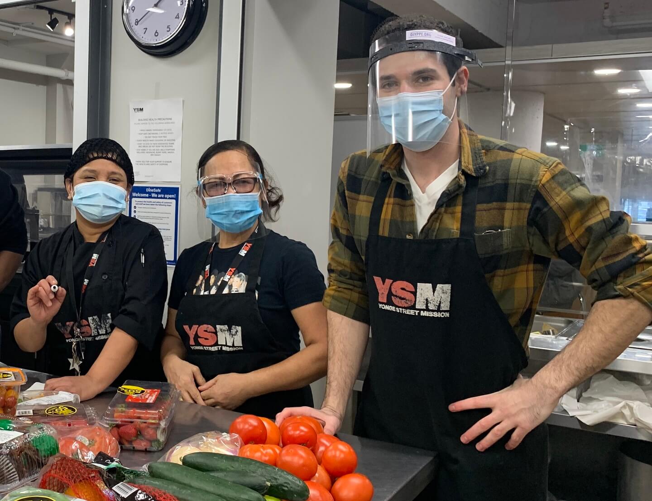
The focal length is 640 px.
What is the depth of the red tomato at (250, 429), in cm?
135.4
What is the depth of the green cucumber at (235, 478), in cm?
109.8
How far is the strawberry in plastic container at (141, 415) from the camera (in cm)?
145.4
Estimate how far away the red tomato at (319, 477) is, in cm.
121.8
